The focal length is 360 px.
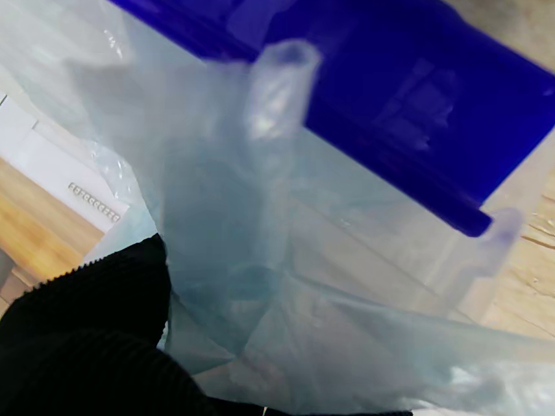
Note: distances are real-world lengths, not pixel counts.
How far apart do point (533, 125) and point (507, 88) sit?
0.041 ft

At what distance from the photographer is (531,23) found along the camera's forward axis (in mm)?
83

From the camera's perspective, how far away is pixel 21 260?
343mm

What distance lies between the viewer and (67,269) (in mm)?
346

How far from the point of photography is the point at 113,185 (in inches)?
14.51

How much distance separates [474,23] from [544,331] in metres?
0.197

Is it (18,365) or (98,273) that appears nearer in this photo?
(18,365)

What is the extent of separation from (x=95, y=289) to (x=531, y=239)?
0.154 metres

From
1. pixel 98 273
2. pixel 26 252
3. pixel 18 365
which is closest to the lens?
pixel 18 365

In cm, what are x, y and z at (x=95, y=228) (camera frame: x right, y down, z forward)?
(-20.1, 2.3, 36.4)

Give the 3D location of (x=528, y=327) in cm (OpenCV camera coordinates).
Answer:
(14.1, 6.8, 22.5)

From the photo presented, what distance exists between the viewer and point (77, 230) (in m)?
0.360

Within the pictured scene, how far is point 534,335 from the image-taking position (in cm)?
22.9

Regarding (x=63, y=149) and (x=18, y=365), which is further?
(x=63, y=149)

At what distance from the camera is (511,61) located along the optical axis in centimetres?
9.2

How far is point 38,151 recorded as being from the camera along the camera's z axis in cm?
37.2
